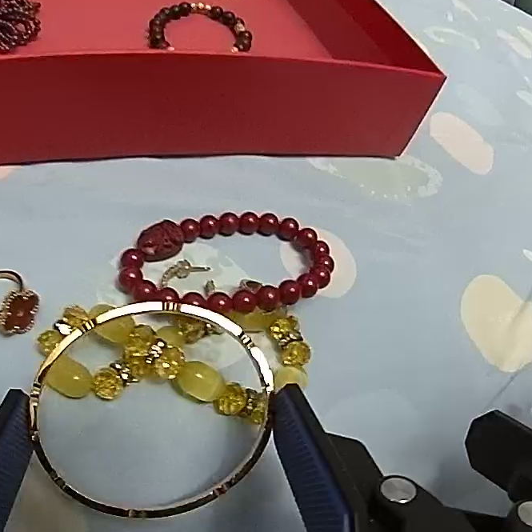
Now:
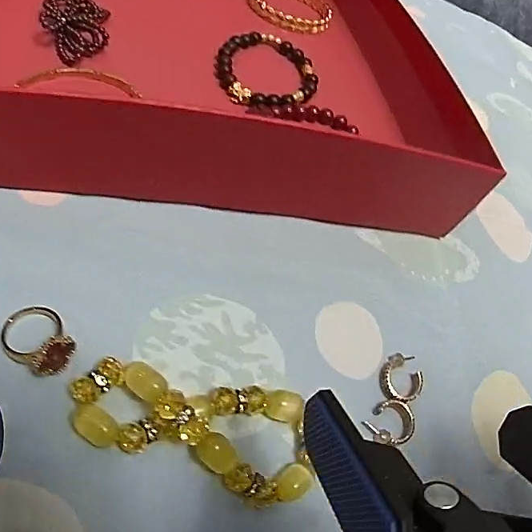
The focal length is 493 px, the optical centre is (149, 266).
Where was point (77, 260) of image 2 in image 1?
[31, 222]
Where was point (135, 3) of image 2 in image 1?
out of view
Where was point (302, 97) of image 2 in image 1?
[235, 49]
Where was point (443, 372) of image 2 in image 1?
[423, 280]
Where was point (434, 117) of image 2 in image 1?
[368, 46]
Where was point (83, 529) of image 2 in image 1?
[71, 484]
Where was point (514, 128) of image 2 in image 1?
[457, 56]
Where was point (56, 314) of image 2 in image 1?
[17, 274]
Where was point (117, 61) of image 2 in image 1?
[50, 43]
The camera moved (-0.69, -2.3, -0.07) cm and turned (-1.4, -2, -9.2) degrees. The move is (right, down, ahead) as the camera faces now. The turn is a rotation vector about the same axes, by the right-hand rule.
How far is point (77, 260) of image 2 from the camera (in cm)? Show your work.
Match in image 1: (31, 222)
Lens distortion: small
With the camera's turn undone = (31, 222) rotated by (1.4, 2, 9.2) degrees = (58, 193)
Disparity in y = 193 - 260 = -67 px
Pixels from centre = 193 - 266 = -73 px
Depth = (focal length × move down - pixels from centre × move ahead) / disparity = (493 × (-2.3) - (-73) × (-0.07)) / (-67) = (-1133.9 - 5.11) / (-67) = -1139.01 / (-67) = 17.0 cm
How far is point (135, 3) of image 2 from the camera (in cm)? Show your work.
Match in image 1: out of view, so can't triangulate
Depth by eye ≈ 26.1 cm
